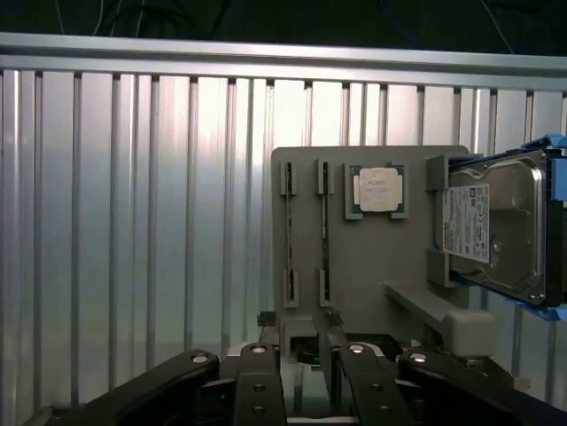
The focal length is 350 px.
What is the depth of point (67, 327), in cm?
36.2
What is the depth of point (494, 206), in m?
0.259
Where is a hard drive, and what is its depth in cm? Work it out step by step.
Pixel: (502, 243)
Opposite edges: (497, 155), (502, 293)
Size in the image = sqrt((502 - 497)^2 + (293 - 155)^2) = 138 px
True size ≈ 10.2 cm
Distance = focal length * true size / size in the image = 350 * 10.2 / 138 = 25.9 cm
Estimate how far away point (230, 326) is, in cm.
36.7
